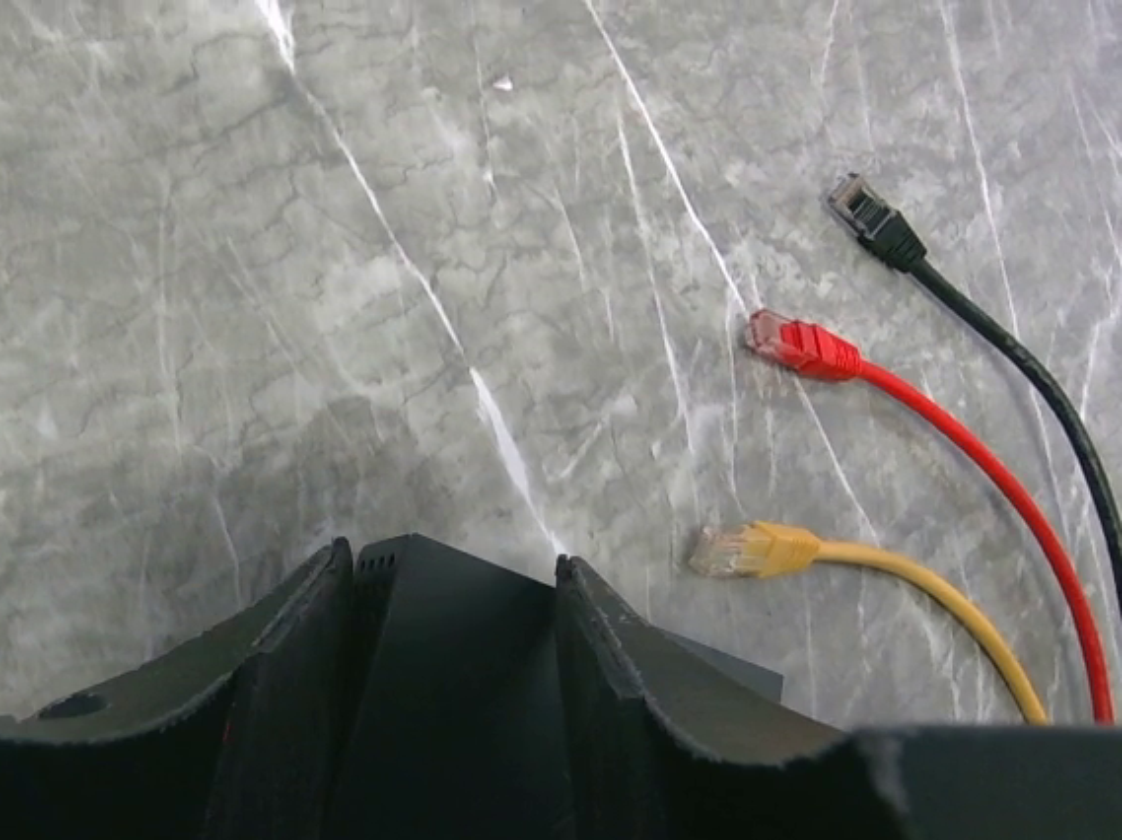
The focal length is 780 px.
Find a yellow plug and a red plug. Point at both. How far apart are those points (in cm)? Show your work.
Yellow plug: at (760, 551), depth ≈ 20.4 cm
Red plug: at (803, 346), depth ≈ 23.1 cm
Offset across the image ≈ 6.3 cm
Depth offset = 23.1 - 20.4 = 2.7 cm
Straight-line distance = √(offset across the image² + depth offset²) = √(6.3² + 2.7²) = 6.9 cm
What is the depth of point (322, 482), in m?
0.159
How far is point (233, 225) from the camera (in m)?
0.160
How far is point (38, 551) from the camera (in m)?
0.132
